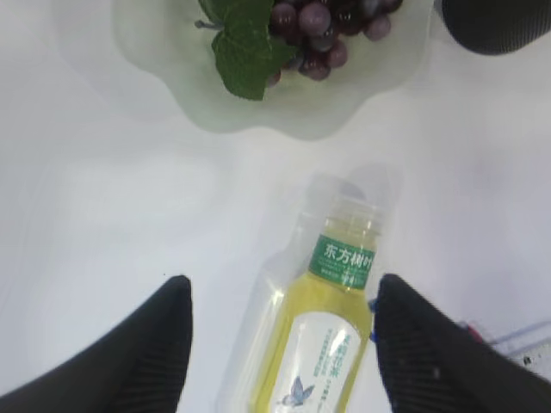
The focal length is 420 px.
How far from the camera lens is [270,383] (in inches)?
10.69

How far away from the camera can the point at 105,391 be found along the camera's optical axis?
6.7 centimetres

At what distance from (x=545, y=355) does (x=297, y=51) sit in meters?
0.284

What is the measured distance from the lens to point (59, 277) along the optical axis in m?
0.327

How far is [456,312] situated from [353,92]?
0.186 m

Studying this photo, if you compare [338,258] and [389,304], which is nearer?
[389,304]

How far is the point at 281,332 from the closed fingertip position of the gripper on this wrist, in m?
0.164

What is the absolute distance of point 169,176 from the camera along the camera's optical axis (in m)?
0.326

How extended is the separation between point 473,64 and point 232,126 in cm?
19.1

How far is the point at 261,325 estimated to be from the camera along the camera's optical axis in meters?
0.327

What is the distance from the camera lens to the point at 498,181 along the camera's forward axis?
32.5 cm

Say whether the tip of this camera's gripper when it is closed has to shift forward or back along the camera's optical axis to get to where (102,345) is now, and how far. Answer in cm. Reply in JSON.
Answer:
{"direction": "back", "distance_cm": 3.8}

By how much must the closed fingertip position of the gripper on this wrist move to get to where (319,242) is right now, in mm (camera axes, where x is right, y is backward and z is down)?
(28, -169, 2)

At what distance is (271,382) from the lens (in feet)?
0.889

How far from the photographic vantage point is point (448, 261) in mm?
326

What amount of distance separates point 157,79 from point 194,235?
12.3 cm

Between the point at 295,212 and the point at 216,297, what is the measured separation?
3.53 inches

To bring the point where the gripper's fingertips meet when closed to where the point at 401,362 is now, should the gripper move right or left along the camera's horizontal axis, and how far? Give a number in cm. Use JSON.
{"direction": "right", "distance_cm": 2.7}

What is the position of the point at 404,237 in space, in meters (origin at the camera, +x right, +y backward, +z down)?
(0.099, -0.326, 0.035)

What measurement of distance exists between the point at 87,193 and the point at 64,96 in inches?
2.97

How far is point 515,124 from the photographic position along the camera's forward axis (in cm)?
32.5

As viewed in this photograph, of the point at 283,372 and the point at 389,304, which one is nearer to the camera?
the point at 389,304

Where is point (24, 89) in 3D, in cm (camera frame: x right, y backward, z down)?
(-19.1, -32.6, -7.8)

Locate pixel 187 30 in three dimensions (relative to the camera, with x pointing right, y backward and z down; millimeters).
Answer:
(-67, -324, -123)

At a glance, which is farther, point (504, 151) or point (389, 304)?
point (504, 151)

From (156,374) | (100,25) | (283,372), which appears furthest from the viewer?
(100,25)

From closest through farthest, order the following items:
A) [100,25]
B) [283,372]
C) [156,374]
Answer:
1. [156,374]
2. [283,372]
3. [100,25]
